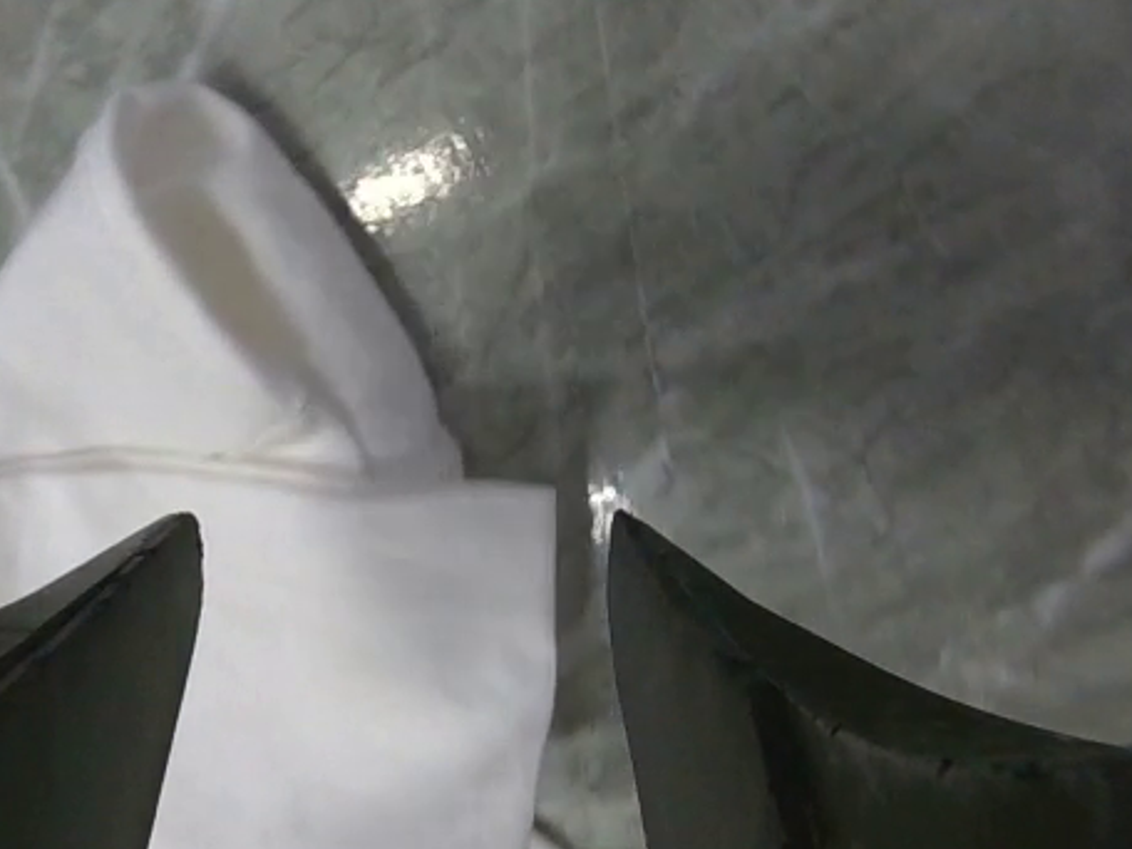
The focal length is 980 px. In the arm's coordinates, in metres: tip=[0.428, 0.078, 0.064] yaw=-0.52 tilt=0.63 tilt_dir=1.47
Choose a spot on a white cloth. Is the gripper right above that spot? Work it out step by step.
White cloth: at (184, 348)
Where the gripper would land: (470, 452)
Offset right in the image ≈ -0.052 m
Offset up in the image ≈ 0.020 m
Image right, in the arm's axes = (cos(yaw), sin(yaw)) = (cos(-0.52), sin(-0.52)) = (0.868, -0.497)
Image up, in the arm's axes = (-sin(yaw), cos(yaw)) = (0.497, 0.868)
Move = offset right × image right + offset up × image up = -0.052 × (0.868, -0.497) + 0.020 × (0.497, 0.868) = (-0.035, 0.043) m
New position = tip + move = (0.428, 0.078) + (-0.035, 0.043) = (0.393, 0.121) m
Distance to move = √((-0.035)² + 0.043²) = 0.055 m
Lined up (within 0.02 m)? 0.055 ≥ 0.02, so no
